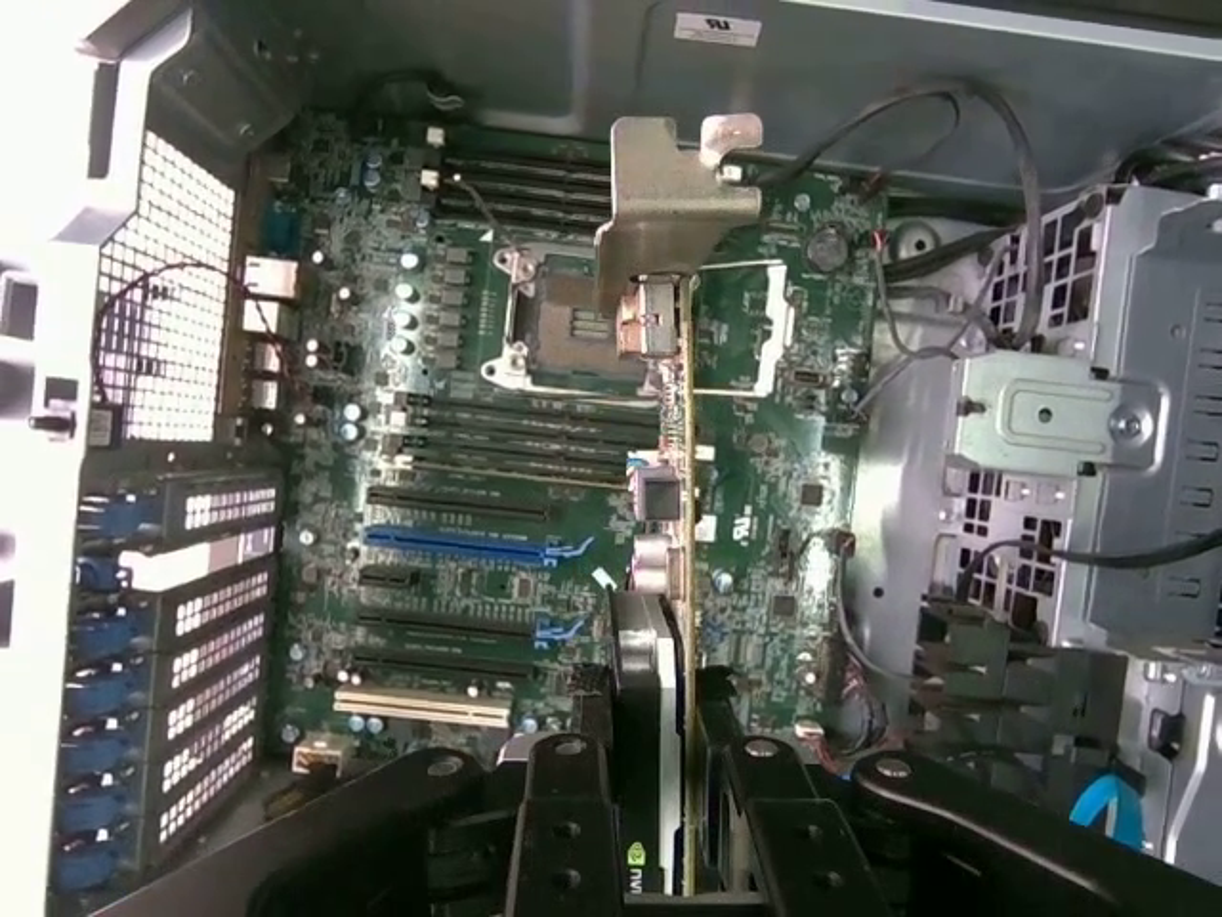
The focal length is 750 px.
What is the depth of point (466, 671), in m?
0.378
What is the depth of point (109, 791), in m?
0.260
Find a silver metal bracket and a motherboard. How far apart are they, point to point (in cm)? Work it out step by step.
Silver metal bracket: pixel (1033, 415), depth ≈ 30.6 cm
Motherboard: pixel (472, 428), depth ≈ 37.5 cm
Offset in the image plane ≈ 24.2 cm
Depth offset = 37.5 - 30.6 = 6.9 cm
Straight-line distance = √(offset in the image plane² + depth offset²) = √(24.2² + 6.9²) = 25.2 cm
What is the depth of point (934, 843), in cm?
9.2
